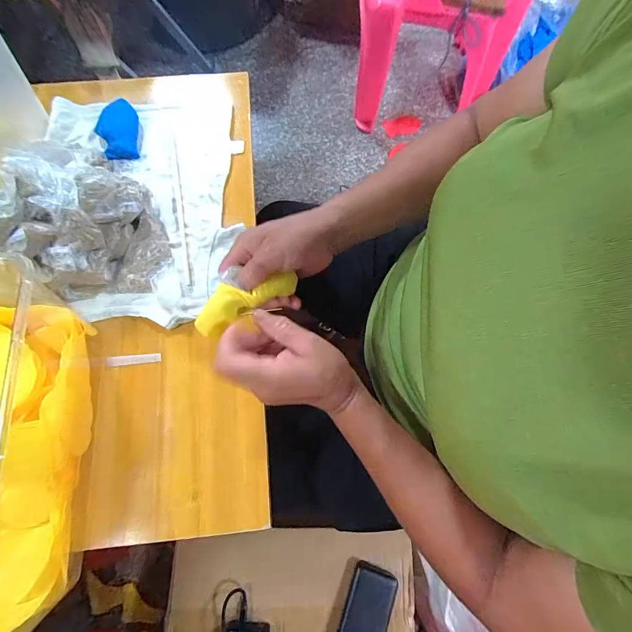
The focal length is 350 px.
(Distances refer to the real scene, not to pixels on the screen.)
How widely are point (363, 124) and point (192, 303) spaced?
0.94 m

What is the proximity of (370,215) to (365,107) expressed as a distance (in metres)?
0.88

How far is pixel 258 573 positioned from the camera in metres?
0.63

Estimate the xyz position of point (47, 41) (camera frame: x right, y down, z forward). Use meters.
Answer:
(-0.504, -0.515, 0.656)

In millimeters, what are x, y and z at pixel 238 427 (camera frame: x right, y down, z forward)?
(-82, 118, 369)

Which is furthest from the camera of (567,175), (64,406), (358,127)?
(358,127)

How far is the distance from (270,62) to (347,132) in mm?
377

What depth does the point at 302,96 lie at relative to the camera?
1.14 metres

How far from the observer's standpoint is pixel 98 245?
395 millimetres

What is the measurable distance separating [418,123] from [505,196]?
1039 millimetres

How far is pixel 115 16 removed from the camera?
39.14 inches

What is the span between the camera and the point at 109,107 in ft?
1.56

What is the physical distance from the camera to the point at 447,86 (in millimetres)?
1128

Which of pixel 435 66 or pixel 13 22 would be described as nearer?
pixel 13 22

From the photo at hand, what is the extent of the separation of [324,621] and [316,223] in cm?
65.4

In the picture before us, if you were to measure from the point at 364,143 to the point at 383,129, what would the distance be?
79 millimetres

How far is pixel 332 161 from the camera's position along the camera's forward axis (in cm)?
106.2

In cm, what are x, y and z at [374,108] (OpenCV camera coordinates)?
(17.4, -62.2, 104.9)

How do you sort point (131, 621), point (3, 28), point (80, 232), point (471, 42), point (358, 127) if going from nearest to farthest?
point (80, 232) < point (3, 28) < point (131, 621) < point (471, 42) < point (358, 127)

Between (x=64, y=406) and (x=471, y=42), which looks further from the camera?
(x=471, y=42)

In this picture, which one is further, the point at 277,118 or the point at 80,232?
the point at 277,118

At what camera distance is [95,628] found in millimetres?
707

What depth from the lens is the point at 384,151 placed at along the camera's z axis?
3.499 ft
